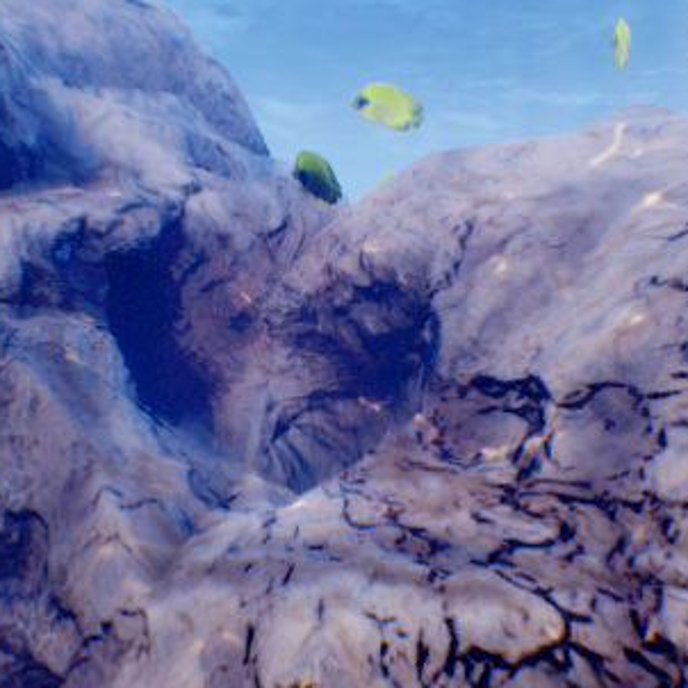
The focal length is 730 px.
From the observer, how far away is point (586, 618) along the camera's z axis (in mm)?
2921

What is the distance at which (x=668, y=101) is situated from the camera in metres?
28.6

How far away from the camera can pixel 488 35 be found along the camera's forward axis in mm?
22169

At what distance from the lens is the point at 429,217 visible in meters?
5.09

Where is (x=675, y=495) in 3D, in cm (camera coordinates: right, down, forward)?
(142, 65, 326)

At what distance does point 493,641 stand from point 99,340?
2971 millimetres

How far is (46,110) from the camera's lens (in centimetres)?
553

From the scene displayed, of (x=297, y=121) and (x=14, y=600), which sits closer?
(x=14, y=600)

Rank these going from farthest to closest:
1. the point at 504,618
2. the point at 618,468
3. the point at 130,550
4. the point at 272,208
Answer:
the point at 272,208, the point at 130,550, the point at 618,468, the point at 504,618

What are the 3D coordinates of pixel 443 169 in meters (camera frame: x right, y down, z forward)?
(0.74, -1.33, 5.58)

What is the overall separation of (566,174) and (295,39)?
69.0 feet

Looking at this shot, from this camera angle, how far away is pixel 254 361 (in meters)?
5.45

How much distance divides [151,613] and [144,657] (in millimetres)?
191

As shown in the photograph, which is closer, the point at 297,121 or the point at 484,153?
the point at 484,153

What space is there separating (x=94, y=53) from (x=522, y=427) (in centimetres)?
589

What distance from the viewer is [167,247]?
511 cm

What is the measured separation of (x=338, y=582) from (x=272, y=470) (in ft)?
7.66

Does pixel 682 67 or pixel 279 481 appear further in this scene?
pixel 682 67

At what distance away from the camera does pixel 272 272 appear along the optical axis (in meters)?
5.59

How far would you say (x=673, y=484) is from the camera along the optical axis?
3281 millimetres

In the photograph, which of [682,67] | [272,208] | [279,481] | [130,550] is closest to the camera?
[130,550]

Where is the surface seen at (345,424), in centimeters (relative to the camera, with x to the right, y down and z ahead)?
(-1, 62, 563)

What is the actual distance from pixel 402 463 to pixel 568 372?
102cm
